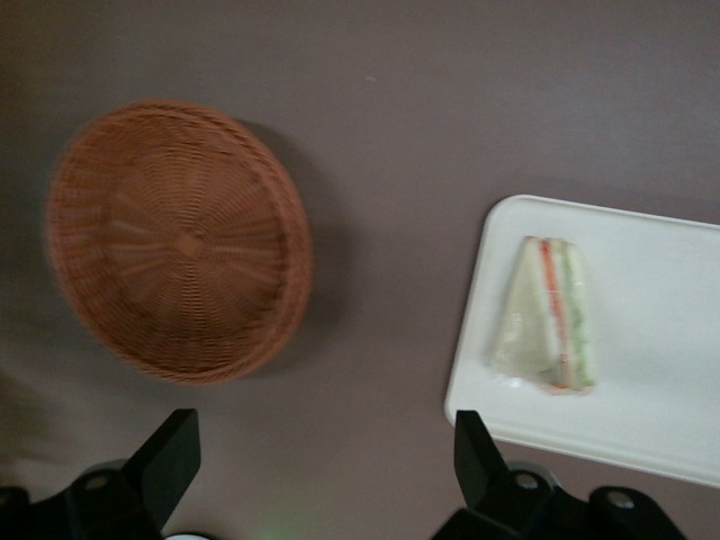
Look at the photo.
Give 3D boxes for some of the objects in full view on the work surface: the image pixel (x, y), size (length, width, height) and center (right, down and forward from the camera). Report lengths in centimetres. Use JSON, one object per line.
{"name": "brown wicker basket", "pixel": [176, 236], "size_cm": [28.5, 28.0, 5.8], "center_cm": [-18.7, -2.6, 46.8]}

